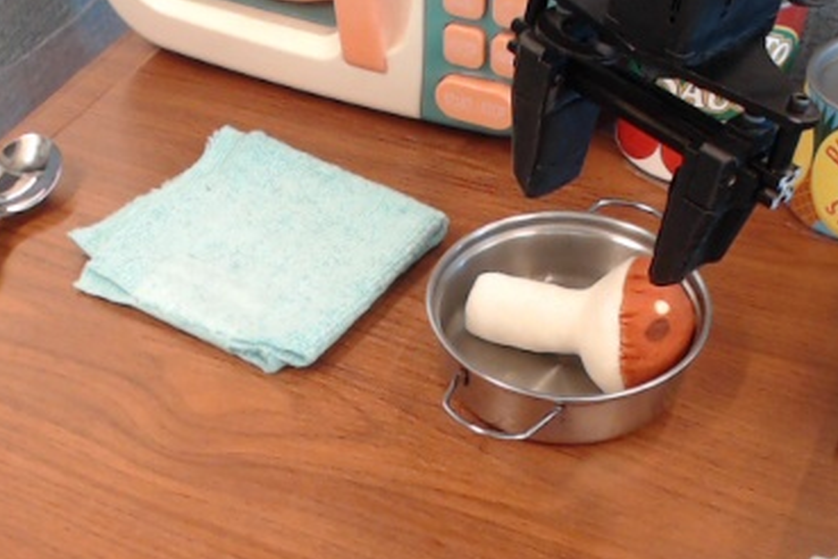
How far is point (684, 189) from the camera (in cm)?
38.6
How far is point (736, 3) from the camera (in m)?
0.375
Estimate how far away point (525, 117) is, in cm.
42.1
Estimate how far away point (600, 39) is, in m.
0.416
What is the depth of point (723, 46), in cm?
38.4
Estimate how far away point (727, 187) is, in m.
0.378
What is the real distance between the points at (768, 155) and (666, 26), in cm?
4.4
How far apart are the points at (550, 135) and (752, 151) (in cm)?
7.3
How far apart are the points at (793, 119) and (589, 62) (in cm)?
7.1
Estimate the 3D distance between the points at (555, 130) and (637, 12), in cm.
5.7
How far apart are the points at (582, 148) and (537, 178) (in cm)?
2.1
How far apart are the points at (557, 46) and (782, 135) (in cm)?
7.7
